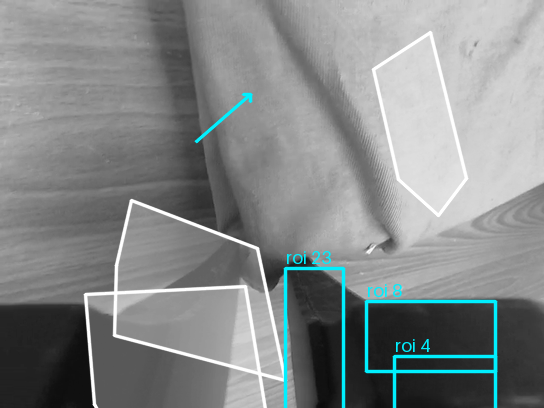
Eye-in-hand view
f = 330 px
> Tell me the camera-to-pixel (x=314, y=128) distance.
About 12.6 centimeters.
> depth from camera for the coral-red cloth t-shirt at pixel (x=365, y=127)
About 12.9 centimeters.
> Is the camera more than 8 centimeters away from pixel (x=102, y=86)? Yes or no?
Yes.
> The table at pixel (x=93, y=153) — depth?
About 11.1 centimeters.
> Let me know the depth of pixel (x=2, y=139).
About 9.8 centimeters.
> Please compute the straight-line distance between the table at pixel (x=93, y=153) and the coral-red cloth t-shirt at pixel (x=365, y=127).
About 9.9 centimeters.
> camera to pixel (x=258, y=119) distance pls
About 11.8 centimeters.
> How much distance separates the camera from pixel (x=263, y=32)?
About 11.1 centimeters.
